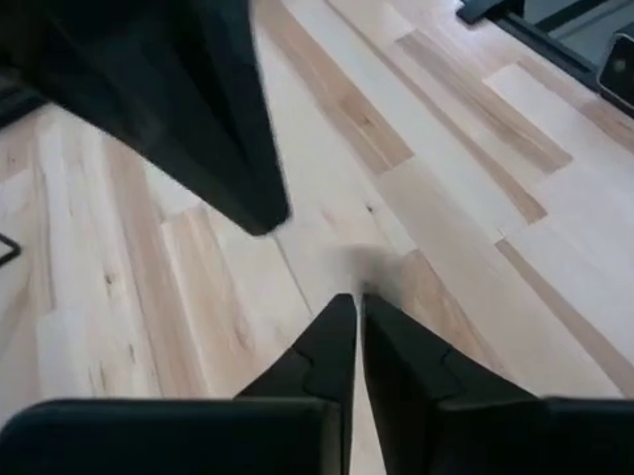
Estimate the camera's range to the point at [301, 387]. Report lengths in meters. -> Its depth is about 0.061 m.
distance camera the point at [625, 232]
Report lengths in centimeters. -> 27.1 cm from the camera.
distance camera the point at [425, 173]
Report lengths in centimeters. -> The depth is 33.8 cm.
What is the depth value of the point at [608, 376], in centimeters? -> The depth is 23.4 cm.
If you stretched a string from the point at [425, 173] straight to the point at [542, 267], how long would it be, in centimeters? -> My estimate is 11.1 cm.
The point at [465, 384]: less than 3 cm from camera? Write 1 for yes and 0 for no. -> 0
